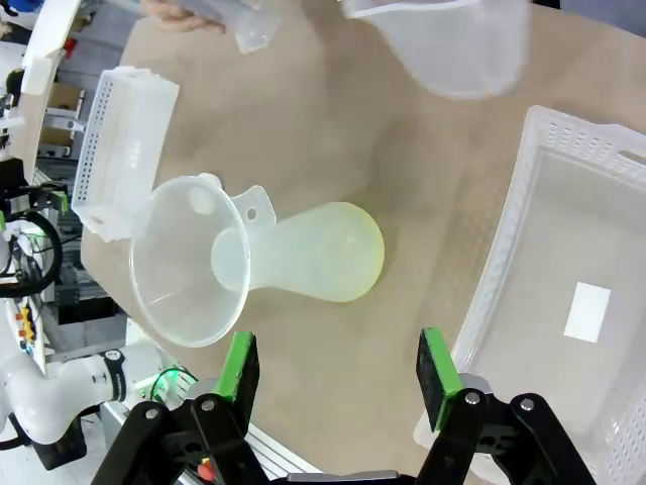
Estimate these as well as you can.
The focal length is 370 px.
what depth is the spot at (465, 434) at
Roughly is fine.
8 cm
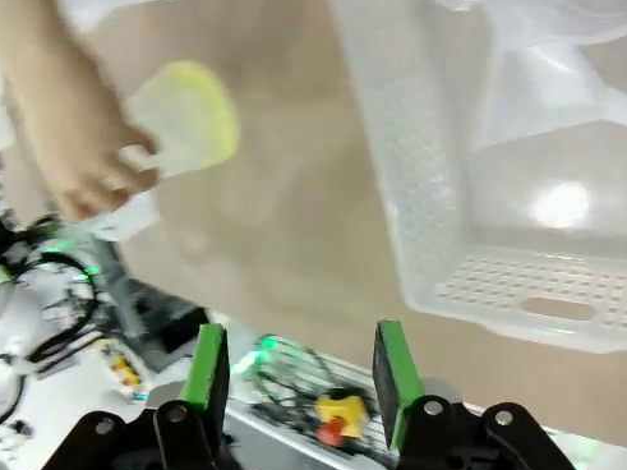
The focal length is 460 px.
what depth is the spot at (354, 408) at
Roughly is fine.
78 cm
